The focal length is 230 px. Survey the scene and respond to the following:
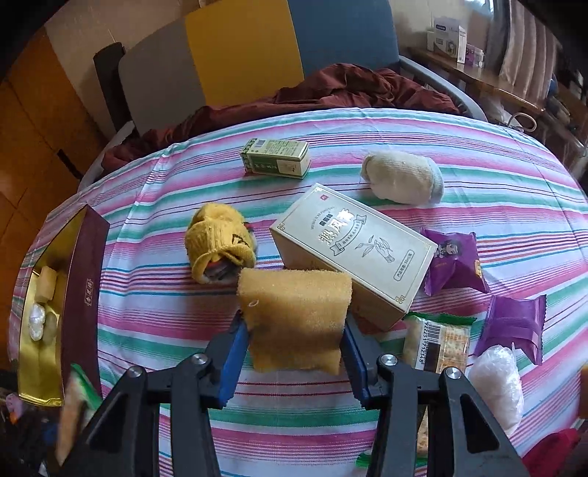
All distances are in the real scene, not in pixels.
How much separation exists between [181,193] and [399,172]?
0.807ft

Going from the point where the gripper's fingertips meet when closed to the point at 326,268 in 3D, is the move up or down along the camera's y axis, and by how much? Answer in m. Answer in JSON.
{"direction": "up", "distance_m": 0.030}

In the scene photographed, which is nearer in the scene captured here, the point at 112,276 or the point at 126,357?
the point at 126,357

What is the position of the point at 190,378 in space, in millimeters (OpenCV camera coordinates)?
(-35, 42, 63)

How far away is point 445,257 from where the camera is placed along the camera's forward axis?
13.5 cm

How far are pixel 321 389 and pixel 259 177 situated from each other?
21.6cm

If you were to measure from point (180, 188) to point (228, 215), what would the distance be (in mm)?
149

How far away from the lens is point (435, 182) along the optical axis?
0.16m

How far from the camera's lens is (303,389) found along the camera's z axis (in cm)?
13.3

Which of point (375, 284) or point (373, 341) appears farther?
point (375, 284)

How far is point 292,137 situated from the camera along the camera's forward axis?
27.2cm

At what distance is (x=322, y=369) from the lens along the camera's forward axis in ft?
0.40

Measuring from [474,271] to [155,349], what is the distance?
0.26 m

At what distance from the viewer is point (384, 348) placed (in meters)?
0.14

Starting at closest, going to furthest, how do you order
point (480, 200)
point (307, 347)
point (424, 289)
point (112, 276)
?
point (307, 347)
point (424, 289)
point (480, 200)
point (112, 276)

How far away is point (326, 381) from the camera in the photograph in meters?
0.13

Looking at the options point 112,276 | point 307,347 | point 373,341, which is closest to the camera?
point 373,341

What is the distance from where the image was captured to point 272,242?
194 millimetres

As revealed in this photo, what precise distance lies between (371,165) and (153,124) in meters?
0.99

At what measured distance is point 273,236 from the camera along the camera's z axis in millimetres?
146

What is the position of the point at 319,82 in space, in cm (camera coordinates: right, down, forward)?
(5.7, -37.0, 37.3)

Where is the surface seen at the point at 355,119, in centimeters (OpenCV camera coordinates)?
(9.3, -20.2, 27.8)

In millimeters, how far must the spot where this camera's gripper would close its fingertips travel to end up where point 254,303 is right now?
34

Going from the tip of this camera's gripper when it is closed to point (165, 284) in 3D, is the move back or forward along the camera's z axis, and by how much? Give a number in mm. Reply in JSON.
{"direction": "forward", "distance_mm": 60}

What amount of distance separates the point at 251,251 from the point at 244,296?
56mm

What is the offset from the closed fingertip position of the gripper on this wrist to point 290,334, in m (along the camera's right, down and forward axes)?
(-0.002, 0.002, -0.021)

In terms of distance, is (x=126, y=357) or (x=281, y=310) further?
(x=126, y=357)
